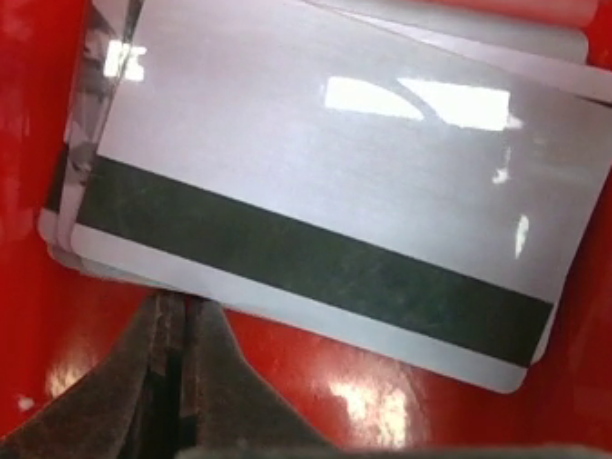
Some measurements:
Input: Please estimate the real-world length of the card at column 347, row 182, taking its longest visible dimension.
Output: 85mm
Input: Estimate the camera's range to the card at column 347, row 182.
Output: 136mm
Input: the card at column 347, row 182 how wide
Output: 53mm
